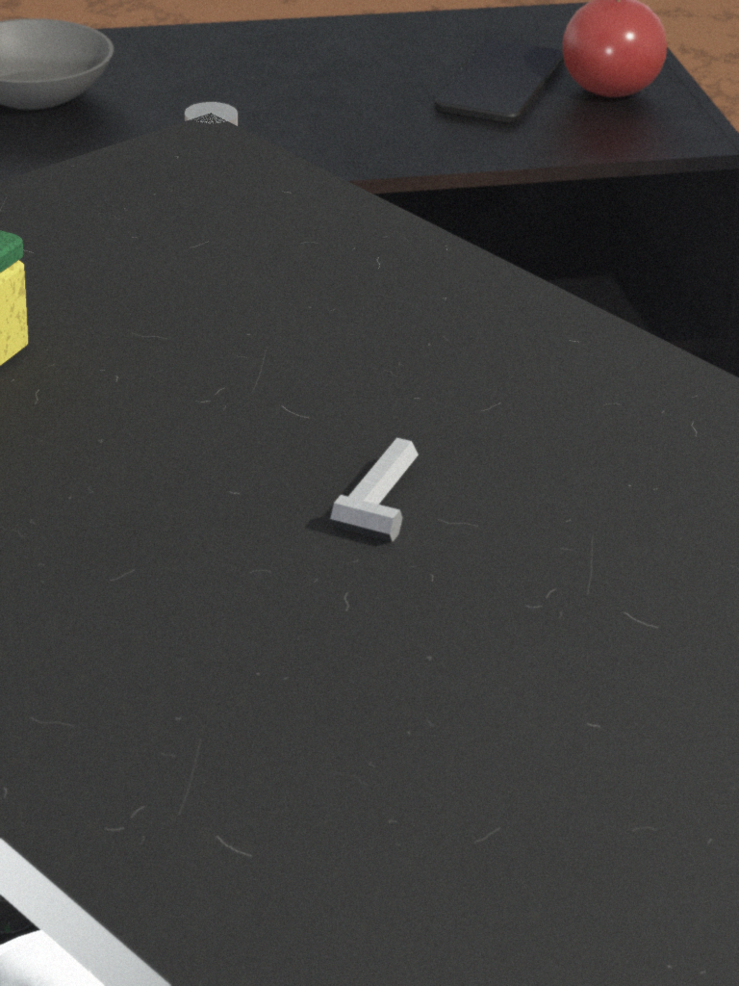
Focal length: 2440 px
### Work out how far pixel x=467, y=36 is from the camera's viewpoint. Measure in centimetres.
202.9 centimetres

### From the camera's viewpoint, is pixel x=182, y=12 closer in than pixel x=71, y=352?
no

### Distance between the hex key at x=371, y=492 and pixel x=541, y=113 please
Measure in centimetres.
137.5 centimetres

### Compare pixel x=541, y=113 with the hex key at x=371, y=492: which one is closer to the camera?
the hex key at x=371, y=492

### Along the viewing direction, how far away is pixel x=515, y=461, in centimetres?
58.9 centimetres

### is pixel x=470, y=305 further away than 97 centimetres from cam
no

